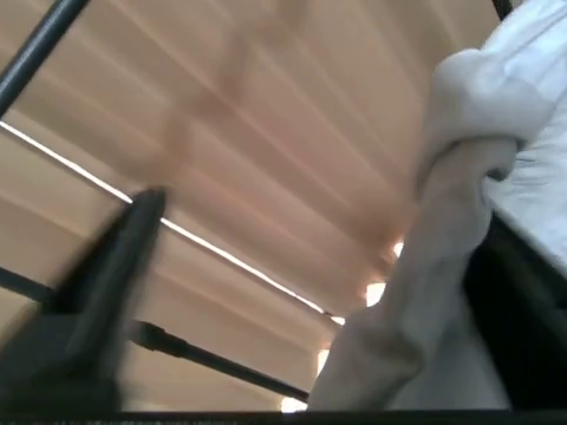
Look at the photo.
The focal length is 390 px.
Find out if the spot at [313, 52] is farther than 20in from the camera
yes

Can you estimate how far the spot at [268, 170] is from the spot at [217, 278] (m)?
0.27

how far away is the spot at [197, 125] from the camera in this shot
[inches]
29

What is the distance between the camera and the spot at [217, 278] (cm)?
85

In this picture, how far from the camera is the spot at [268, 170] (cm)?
83

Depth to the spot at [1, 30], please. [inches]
22

